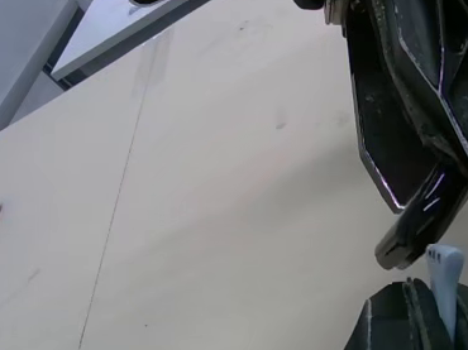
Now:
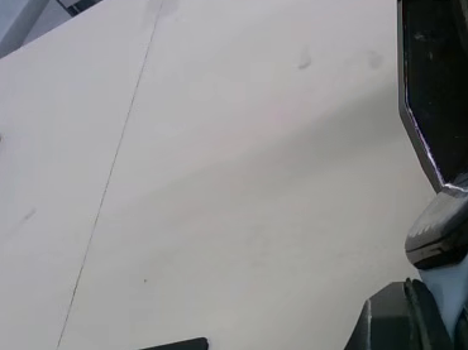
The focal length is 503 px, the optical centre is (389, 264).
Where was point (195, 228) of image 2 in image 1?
[189, 275]
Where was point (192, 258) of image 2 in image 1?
[189, 301]
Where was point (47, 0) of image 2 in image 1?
[36, 76]
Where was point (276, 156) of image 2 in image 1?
[259, 206]
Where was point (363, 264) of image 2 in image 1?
[339, 294]
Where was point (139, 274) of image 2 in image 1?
[140, 320]
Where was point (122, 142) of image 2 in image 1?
[117, 203]
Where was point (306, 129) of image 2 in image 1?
[285, 181]
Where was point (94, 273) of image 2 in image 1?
[98, 323]
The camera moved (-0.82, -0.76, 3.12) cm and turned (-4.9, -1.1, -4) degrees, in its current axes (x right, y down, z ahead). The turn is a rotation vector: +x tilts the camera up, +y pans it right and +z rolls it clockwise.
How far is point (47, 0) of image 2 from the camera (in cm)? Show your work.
In image 1: (36, 76)
Lens distortion: too large to triangulate
Estimated depth ≈ 95.9 cm
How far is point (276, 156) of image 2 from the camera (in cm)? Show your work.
In image 1: (259, 206)
Lens distortion: small
With the camera's turn undone = (259, 206) rotated by (4.9, 1.1, 4) degrees = (273, 154)
Shift in x = 273 − 276 = -3 px, too small to triangulate
Estimated depth ≈ 27.1 cm
